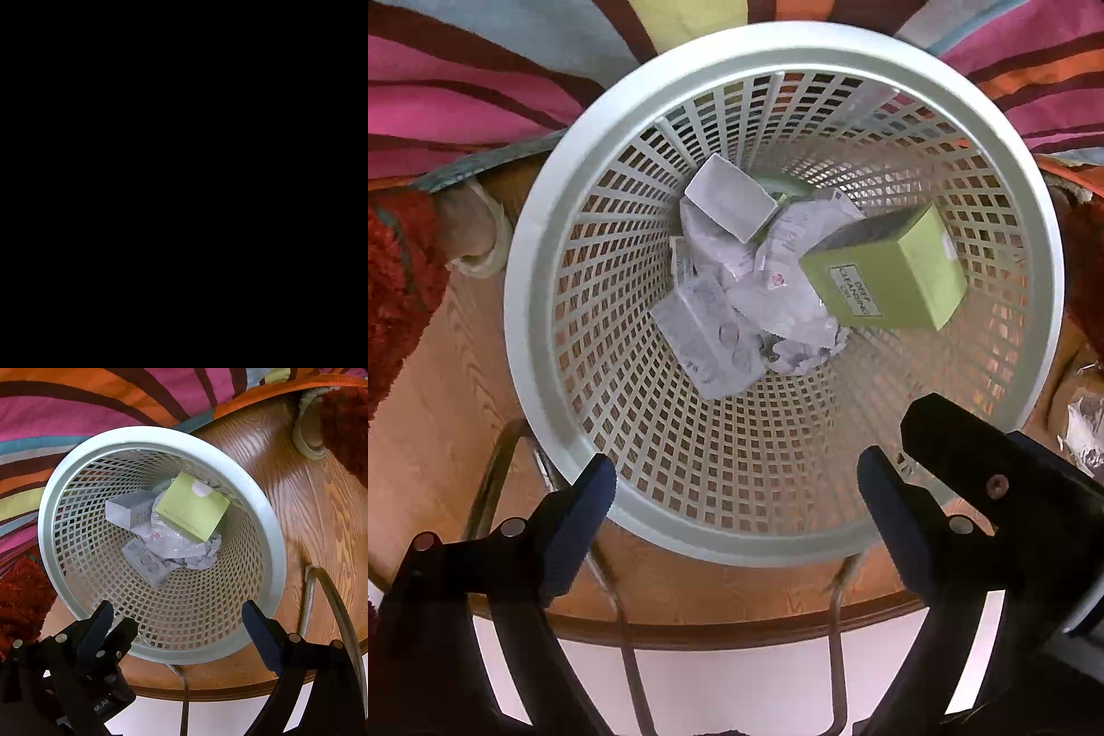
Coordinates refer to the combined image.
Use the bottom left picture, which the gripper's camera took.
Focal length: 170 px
Input: In this image, which is closer: the white box at (127, 509) or the grey carton at (148, 563)?
[A] the white box
[B] the grey carton
Output: A
Input: how far is the white box at (127, 509) from the green box at (193, 509) in real life
[A] 284 mm
[B] 102 mm
[C] 170 mm
[D] 474 mm
Output: B
Input: The green box at (193, 509) is it farther from camera than the crumpled paper at (202, 562)?
[A] Yes
[B] No
Output: B
Input: Estimate how far from the lens the basket at (272, 549) is.
[A] 373 mm
[B] 710 mm
[C] 196 mm
[D] 103 mm
Output: D
